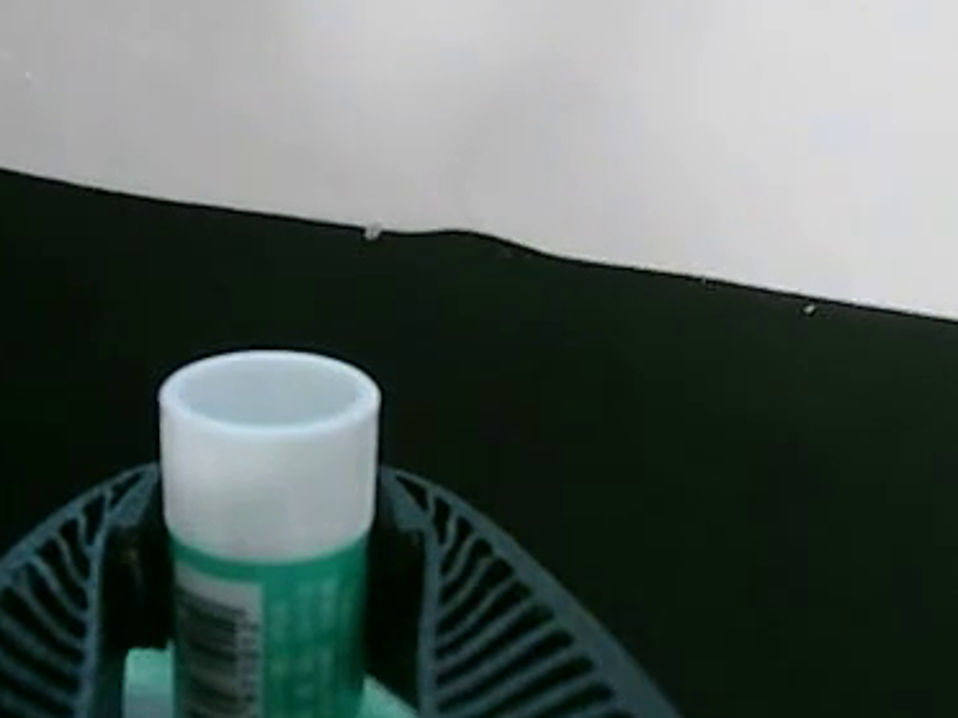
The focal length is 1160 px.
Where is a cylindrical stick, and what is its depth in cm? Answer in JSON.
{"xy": [266, 678], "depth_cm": 11.8}
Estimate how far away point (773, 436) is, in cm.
38.9
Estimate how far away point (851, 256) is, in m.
0.384
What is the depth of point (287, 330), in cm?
47.0
